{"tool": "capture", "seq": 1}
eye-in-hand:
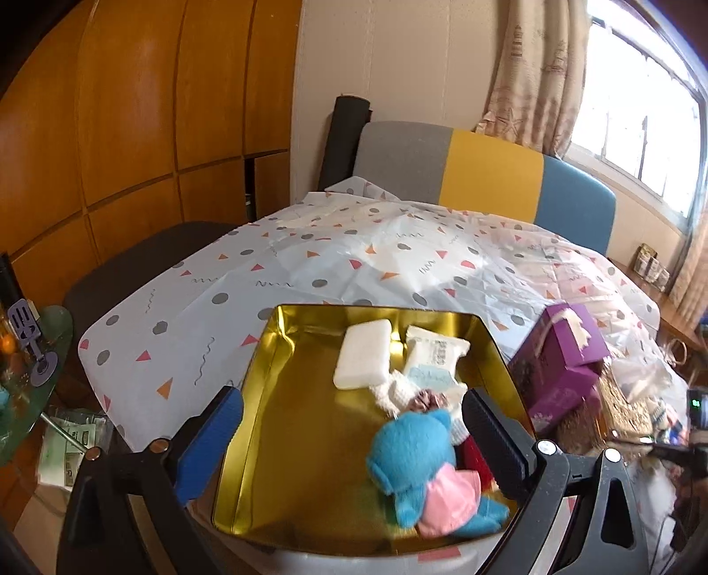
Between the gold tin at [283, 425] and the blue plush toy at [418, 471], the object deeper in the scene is the gold tin.
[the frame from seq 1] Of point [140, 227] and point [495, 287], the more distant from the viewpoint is point [140, 227].
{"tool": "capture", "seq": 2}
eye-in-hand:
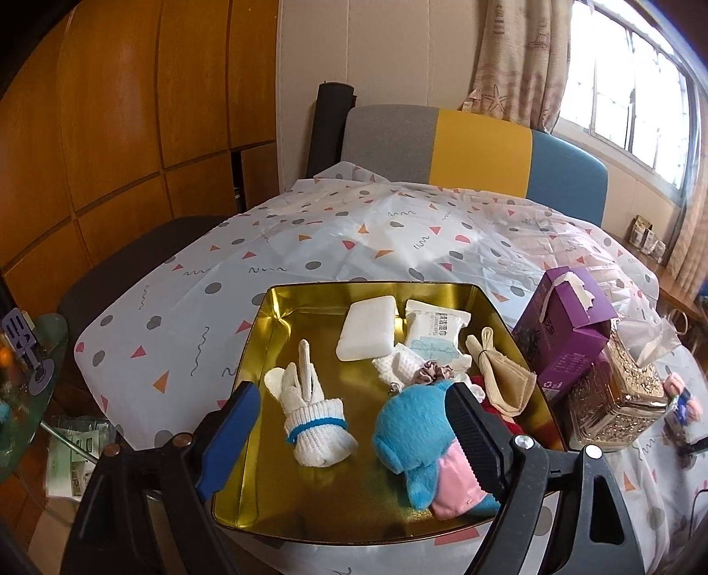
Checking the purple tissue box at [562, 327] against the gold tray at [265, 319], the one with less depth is the purple tissue box.
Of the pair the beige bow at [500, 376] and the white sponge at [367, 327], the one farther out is the white sponge.
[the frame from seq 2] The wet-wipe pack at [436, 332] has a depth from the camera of 28.4 centimetres.
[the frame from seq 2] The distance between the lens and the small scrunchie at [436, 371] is 23.4 centimetres.
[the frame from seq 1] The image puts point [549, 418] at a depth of 22.9 centimetres.
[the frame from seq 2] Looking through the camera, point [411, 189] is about 88.1 centimetres away.
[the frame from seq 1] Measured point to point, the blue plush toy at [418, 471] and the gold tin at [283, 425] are 15.0 centimetres apart.
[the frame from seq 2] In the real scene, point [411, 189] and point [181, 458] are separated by 98.0 centimetres, point to point.
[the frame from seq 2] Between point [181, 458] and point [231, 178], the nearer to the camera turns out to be point [181, 458].
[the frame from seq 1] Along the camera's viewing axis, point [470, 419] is 9.7 centimetres out.
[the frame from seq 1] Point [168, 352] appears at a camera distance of 32.3 centimetres.
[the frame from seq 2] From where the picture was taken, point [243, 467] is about 19.8 centimetres away.
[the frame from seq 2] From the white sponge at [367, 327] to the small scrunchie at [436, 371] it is 9.2 centimetres.
